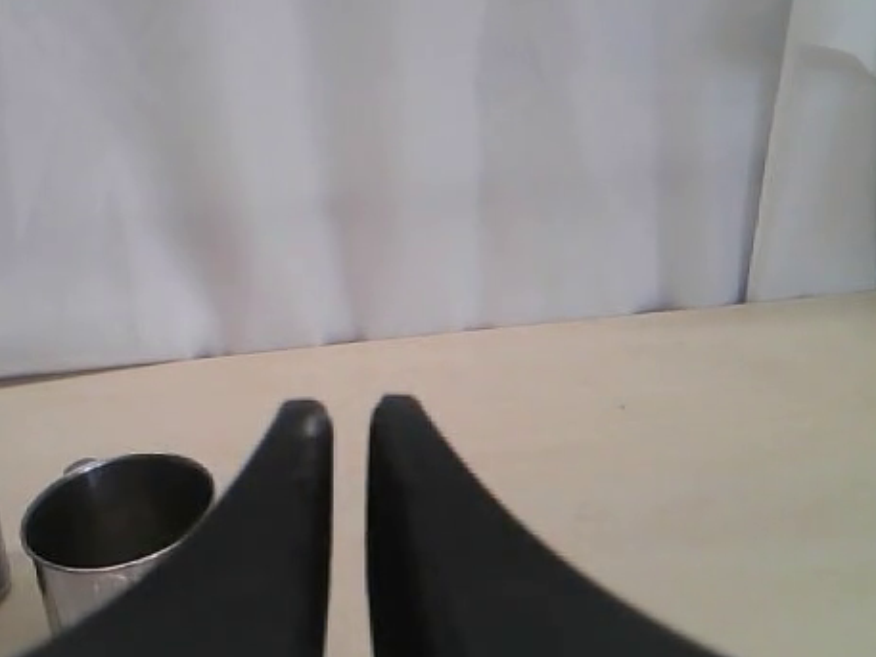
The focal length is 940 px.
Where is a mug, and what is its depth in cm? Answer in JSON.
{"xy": [112, 518], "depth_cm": 44.7}
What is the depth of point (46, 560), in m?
0.40
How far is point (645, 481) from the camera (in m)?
0.53
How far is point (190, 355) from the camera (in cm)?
73.8
